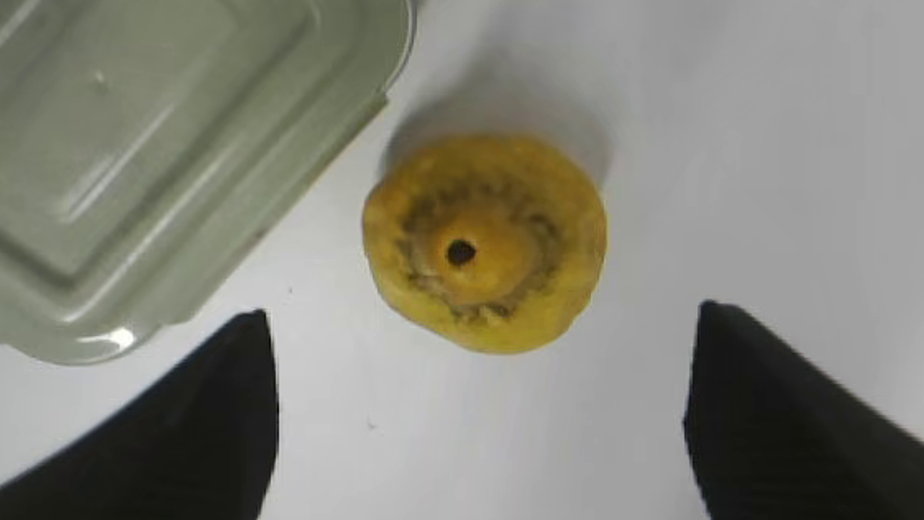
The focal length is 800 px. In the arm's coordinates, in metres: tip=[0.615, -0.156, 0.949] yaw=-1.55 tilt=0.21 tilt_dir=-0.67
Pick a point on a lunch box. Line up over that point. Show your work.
Lunch box: at (146, 81)
Where the gripper would land: (432, 205)
Gap right in the image ≈ -0.068 m
Gap up in the image ≈ 0.031 m
Image right, in the arm's axes = (cos(yaw), sin(yaw)) = (cos(-1.55), sin(-1.55)) = (0.021, -1.000)
Image up, in the arm's axes = (-sin(yaw), cos(yaw)) = (1.000, 0.021)
Move = gap right × image right + gap up × image up = -0.068 × (0.021, -1.000) + 0.031 × (1.000, 0.021) = (0.030, 0.069) m
New position = tip + move = (0.615, -0.156) + (0.030, 0.069) = (0.645, -0.087) m
Distance to move = √(0.030² + 0.069²) = 0.075 m
Lined up before moving (within 0.02 m)? 0.075 ≥ 0.02, so no
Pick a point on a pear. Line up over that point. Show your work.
Pear: at (484, 243)
Where the gripper would land: (432, 205)
Gap right in the image ≈ 0.011 m
Gap up in the image ≈ -0.004 m
Image right, in the arm's axes = (cos(yaw), sin(yaw)) = (cos(-1.55), sin(-1.55)) = (0.021, -1.000)
Image up, in the arm's axes = (-sin(yaw), cos(yaw)) = (1.000, 0.021)
Move = gap right × image right + gap up × image up = 0.011 × (0.021, -1.000) + (-0.004) × (1.000, 0.021) = (-0.004, -0.011) m
New position = tip + move = (0.615, -0.156) + (-0.004, -0.011) = (0.611, -0.167) m
Distance to move = √((-0.004)² + (-0.011)²) = 0.012 m
Lined up before moving (within 0.02 m)? 0.012 < 0.02, so yes
